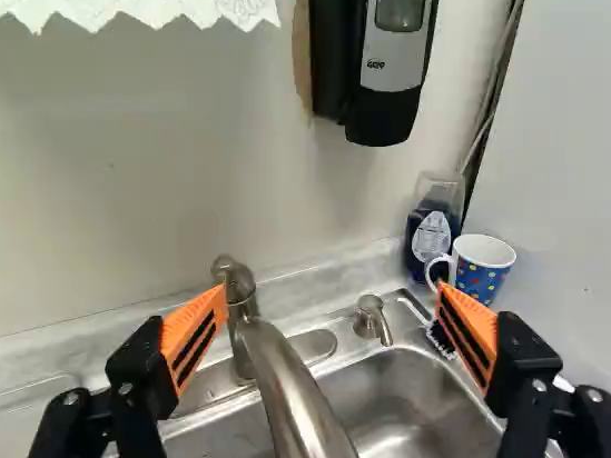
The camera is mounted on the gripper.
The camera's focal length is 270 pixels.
Tell me the distance between the camera and the bottle located at (432, 229). Answer in centimetres.
Answer:
43.8
farther from camera: point (288, 446) than point (222, 159)? True or false?
Answer:
False
Distance from camera to point (549, 375): does it exceed 17cm? True or false?
Answer:
False
In the actual world, point (549, 375) is how far from the bottle located at (432, 229), in centimetres?
Answer:
36.7
Could you estimate how far point (47, 171) is from the camera, in centimetres?
Answer:
30.0
Quick one: depth of point (366, 448), in centimetres?
Answer:
46.2
